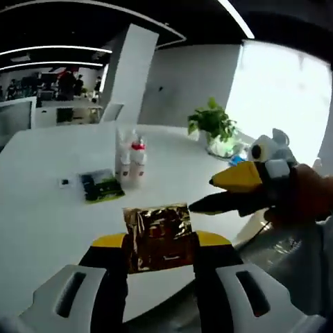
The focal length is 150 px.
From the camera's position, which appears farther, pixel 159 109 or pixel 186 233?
pixel 159 109

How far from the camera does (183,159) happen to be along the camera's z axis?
762 millimetres

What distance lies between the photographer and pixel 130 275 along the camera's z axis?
8.17 inches

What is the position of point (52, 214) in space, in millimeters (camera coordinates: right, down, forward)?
(-276, 116, 264)

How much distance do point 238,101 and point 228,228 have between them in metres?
2.474

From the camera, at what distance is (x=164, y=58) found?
9.933 feet

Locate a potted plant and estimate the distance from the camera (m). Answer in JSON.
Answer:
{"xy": [214, 128], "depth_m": 1.034}

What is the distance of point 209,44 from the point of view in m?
2.185

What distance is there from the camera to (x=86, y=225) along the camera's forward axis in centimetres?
27.7

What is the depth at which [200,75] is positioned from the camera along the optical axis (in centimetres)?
254.2

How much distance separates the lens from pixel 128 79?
251.2 cm

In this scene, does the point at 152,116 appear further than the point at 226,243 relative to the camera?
Yes

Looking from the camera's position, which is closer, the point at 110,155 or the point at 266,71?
the point at 110,155

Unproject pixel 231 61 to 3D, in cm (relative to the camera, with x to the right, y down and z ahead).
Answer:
(122.3, -194.7, 202.4)

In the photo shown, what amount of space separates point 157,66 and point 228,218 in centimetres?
398.5

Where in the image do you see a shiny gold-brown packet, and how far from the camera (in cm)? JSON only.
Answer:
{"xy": [157, 232], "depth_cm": 11.7}

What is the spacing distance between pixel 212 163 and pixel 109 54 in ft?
18.735

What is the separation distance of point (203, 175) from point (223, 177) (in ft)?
1.791

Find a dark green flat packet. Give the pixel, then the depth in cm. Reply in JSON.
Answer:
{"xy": [101, 186], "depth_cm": 40.8}

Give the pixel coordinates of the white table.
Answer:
(27, 208)

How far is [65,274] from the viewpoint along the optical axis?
0.045 m
